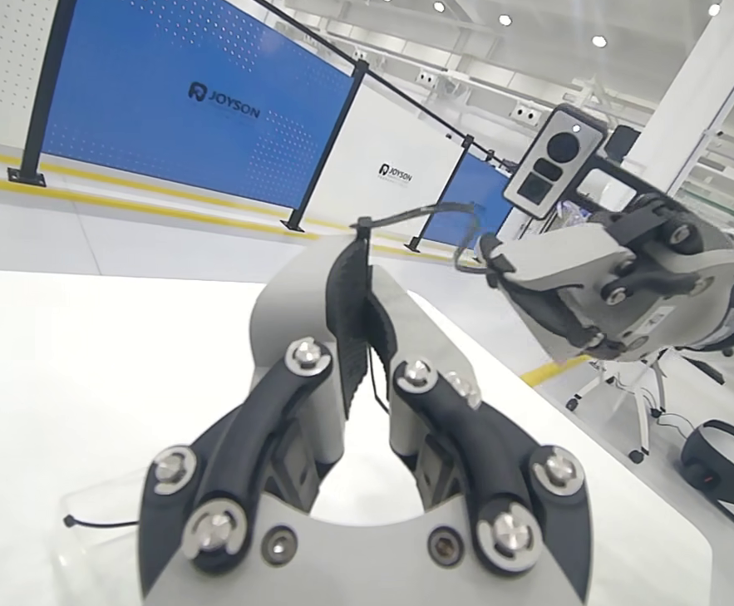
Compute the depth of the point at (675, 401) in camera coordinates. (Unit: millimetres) 3267 millimetres
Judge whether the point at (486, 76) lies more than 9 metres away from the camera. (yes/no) no
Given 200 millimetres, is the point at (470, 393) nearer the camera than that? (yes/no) yes
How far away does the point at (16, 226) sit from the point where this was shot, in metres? 1.368 metres
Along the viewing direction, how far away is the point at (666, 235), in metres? 0.152 metres
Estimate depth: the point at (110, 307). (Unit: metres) 0.372 metres
